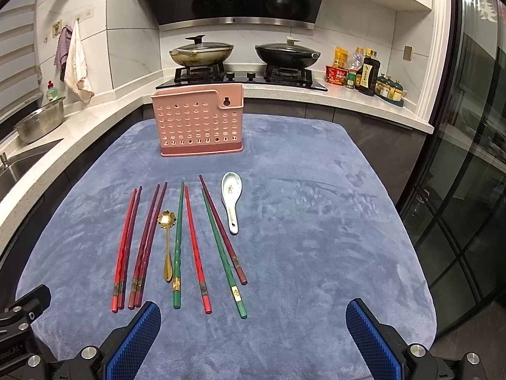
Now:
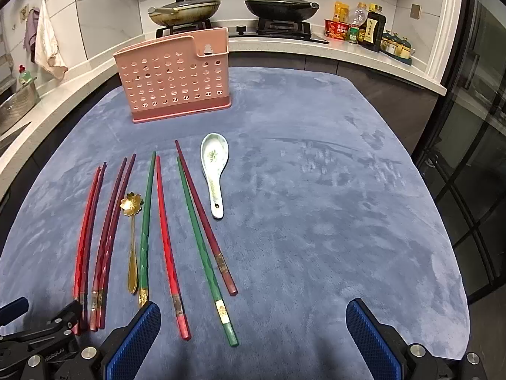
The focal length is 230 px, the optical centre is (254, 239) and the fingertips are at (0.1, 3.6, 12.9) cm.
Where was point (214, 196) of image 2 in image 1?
[231, 218]
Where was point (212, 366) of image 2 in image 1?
[227, 331]
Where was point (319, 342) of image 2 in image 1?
[305, 319]
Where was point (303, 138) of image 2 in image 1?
[299, 178]
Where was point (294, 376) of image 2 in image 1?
[287, 342]
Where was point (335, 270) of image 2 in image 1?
[317, 272]
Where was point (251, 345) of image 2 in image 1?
[256, 318]
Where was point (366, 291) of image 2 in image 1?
[340, 286]
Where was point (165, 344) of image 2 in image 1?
[192, 317]
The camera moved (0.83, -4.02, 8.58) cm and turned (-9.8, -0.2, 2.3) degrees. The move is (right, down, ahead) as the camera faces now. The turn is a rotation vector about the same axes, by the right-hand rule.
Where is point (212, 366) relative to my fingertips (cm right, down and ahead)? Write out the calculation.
Same point in image 1: (227, 331)
Lens distortion: too large to triangulate
Depth ≈ 16.1 cm
Right of the camera ≈ -3.3 cm
Down from the camera ≈ 10.0 cm
Offset = (right, down, depth) - fingertips = (-3.3, 10.0, 16.1) - (0.1, 3.6, 12.9) = (-3.4, 6.4, 3.2) cm
Would the fingertips close on that exact spot? no
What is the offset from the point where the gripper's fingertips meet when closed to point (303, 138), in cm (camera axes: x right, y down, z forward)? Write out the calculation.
Same point in image 1: (299, 178)
Lens distortion: small
With the camera's turn undone = (299, 178) rotated by (9.8, 0.2, -2.3) degrees = (299, 131)
Disparity in y = 131 - 138 = -7 px, too small to triangulate
Depth ≈ 30.8 cm
Right of the camera ≈ 7.2 cm
Down from the camera ≈ -14.8 cm
Offset = (right, down, depth) - fingertips = (7.2, -14.8, 30.8) - (0.1, 3.6, 12.9) = (7.1, -18.4, 17.9) cm
Would the fingertips close on that exact spot? no
